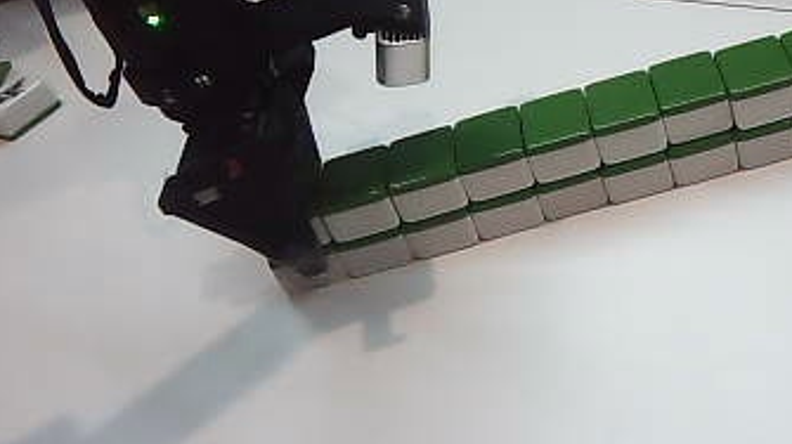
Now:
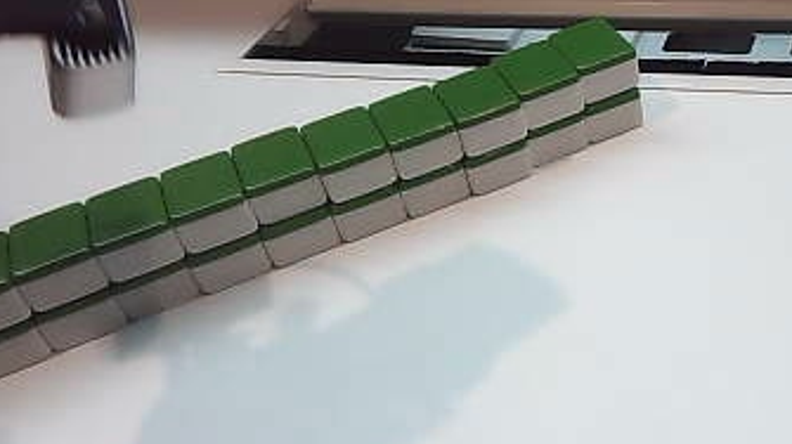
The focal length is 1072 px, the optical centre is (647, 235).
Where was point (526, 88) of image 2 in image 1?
out of view
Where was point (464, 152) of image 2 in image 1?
out of view
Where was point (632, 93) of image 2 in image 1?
out of view
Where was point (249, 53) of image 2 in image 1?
out of view
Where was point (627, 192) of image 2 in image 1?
out of view
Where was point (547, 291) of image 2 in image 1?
out of view
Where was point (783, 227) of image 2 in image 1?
out of view
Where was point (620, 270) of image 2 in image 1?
out of view
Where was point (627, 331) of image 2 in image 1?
out of view
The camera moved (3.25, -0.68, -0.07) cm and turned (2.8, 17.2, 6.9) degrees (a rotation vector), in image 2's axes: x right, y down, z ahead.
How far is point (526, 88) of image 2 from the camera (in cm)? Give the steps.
Match in image 1: out of view, so can't triangulate
Depth ≈ 51.6 cm
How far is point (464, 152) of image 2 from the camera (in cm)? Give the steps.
Match in image 1: out of view, so can't triangulate
Depth ≈ 51.3 cm
